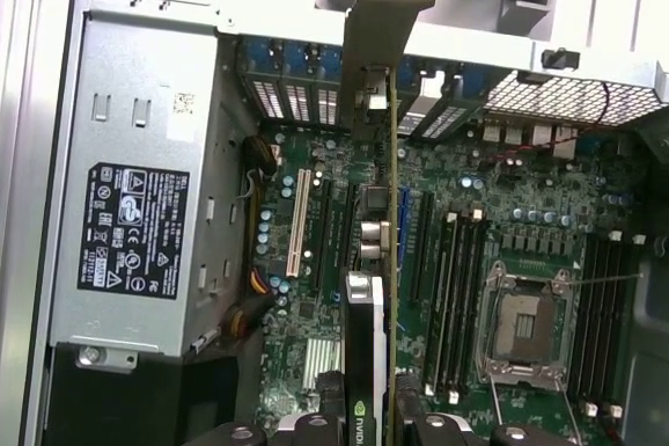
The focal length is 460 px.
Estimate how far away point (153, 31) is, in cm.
22.5
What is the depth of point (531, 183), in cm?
38.0
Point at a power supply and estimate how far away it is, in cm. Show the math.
Pixel: (135, 192)
Endpoints: (136, 363), (165, 18)
Size in pixels = √((165 - 136)² + (363 - 18)²) = 346 px
True size ≈ 17.4 cm
Depth = focal length · true size / size in pixels = 460 · 17.4 / 346 = 23.1 cm
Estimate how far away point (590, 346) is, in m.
0.382
